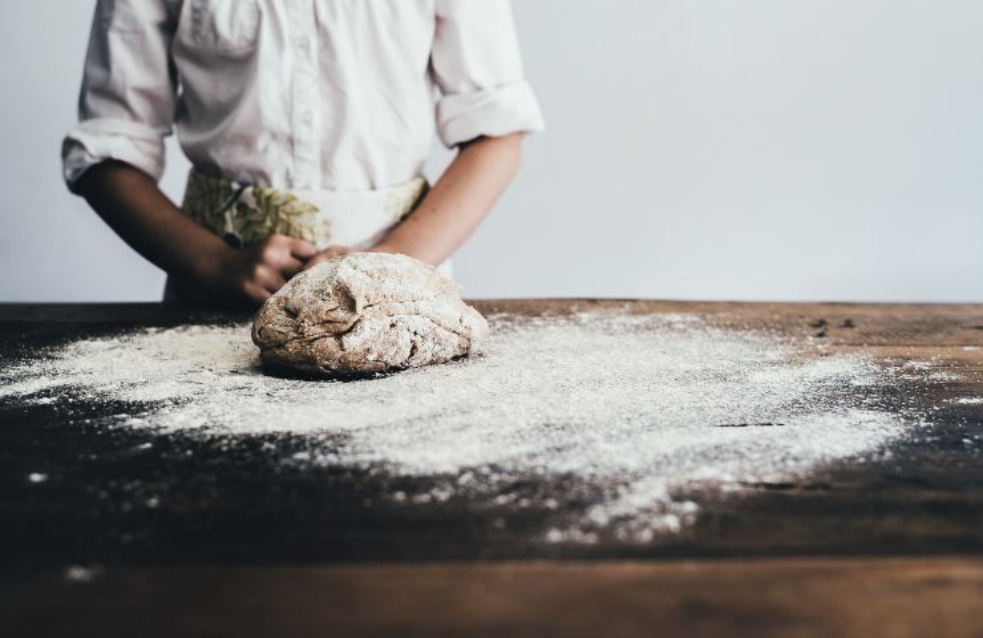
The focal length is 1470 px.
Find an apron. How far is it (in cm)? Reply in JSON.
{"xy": [291, 217], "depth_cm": 185.2}
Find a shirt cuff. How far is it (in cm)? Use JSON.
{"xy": [489, 113], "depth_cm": 191.4}
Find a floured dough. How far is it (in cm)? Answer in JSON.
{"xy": [367, 319], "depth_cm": 144.8}
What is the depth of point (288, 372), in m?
1.46
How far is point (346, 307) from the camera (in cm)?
146.5
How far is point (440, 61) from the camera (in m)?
1.94
